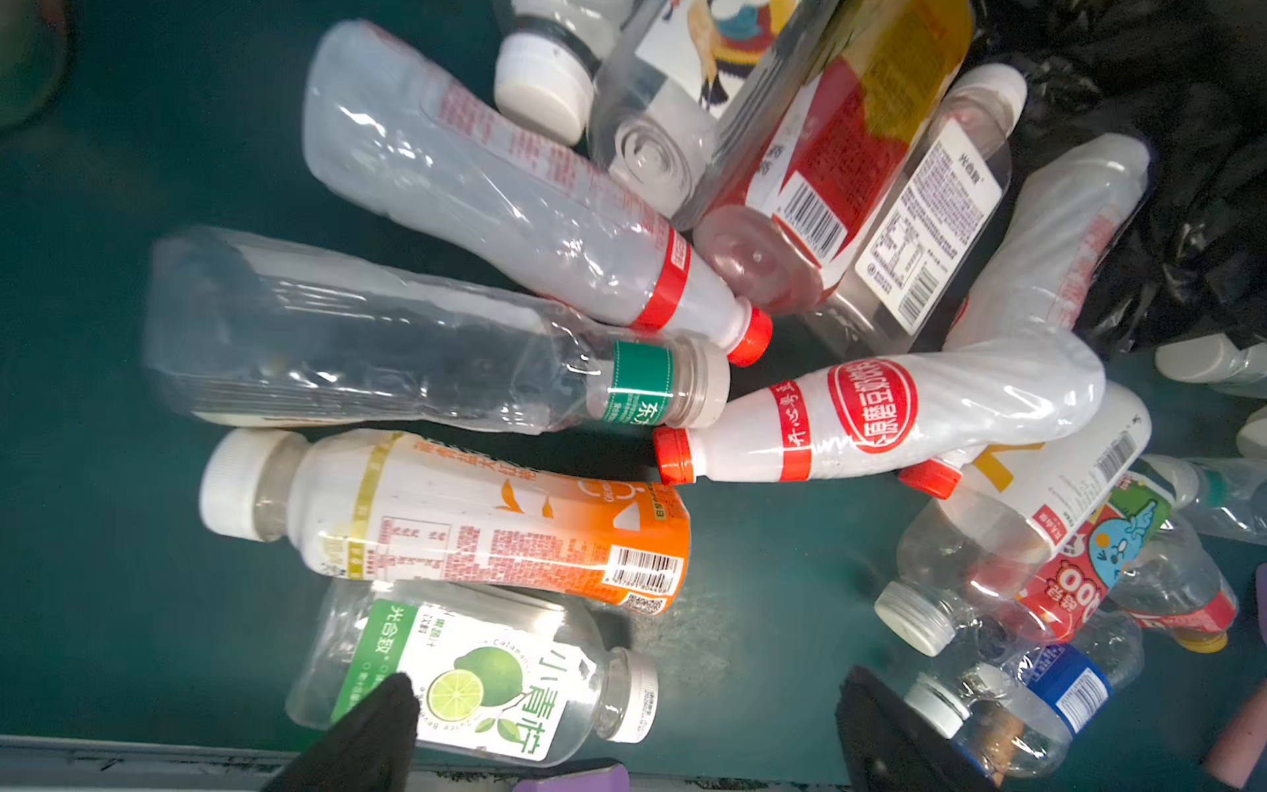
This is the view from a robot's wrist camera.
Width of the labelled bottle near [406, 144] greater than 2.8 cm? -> Yes.
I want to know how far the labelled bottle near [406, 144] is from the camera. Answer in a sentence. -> Measured from the camera, the labelled bottle near [406, 144] is 14.5 cm away.
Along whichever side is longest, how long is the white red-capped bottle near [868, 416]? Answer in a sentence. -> From one end to the other, the white red-capped bottle near [868, 416] is roughly 22.0 cm.
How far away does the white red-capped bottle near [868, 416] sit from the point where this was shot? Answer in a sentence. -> The depth of the white red-capped bottle near [868, 416] is 20.7 cm.
